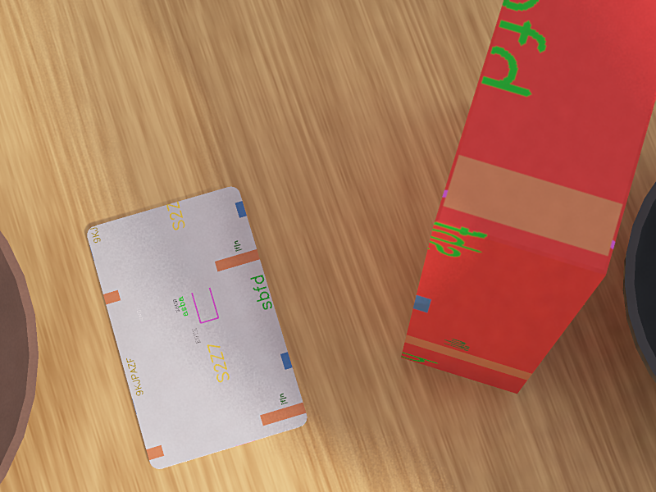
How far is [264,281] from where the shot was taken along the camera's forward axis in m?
0.563

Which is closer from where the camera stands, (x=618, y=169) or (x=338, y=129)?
(x=618, y=169)

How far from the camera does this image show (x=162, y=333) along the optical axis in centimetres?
55.8

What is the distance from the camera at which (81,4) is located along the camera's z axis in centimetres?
58.7

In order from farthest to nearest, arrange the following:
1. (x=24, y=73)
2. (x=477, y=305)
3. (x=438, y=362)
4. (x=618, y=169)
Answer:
1. (x=24, y=73)
2. (x=438, y=362)
3. (x=477, y=305)
4. (x=618, y=169)

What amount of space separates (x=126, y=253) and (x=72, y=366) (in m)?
0.042

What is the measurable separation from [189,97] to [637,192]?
15.8cm

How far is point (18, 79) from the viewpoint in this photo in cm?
58.0

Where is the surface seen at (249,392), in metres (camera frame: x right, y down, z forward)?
(-0.026, 0.049, 0.554)

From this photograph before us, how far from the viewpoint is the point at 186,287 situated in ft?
1.844

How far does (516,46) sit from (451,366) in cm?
17.7

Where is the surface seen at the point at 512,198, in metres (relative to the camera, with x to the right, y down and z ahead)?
(0.042, -0.011, 0.380)

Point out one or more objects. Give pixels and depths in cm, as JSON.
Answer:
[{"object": "card", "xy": [196, 327], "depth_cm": 55.9}]

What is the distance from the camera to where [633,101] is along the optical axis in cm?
38.5

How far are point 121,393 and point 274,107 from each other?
4.41 inches

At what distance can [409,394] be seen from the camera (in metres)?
0.554

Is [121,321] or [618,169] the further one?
[121,321]

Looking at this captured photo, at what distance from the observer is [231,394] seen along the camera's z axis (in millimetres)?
554
